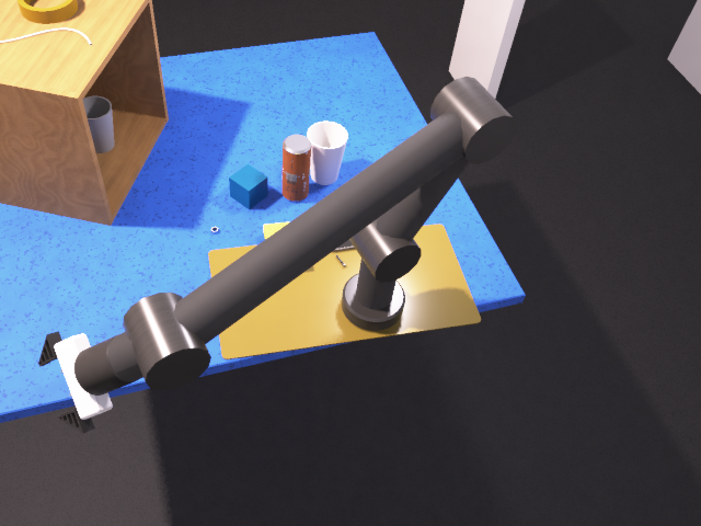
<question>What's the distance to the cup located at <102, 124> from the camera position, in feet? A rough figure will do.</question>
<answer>Roughly 4 feet from the viewpoint.</answer>
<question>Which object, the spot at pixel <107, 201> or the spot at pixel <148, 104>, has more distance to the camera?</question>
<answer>My answer is the spot at pixel <148, 104>.</answer>
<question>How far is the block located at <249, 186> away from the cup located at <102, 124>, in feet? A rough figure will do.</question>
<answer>Straight line: 1 foot.</answer>
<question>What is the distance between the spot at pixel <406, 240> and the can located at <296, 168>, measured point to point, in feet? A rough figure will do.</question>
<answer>Close to 1 foot.</answer>
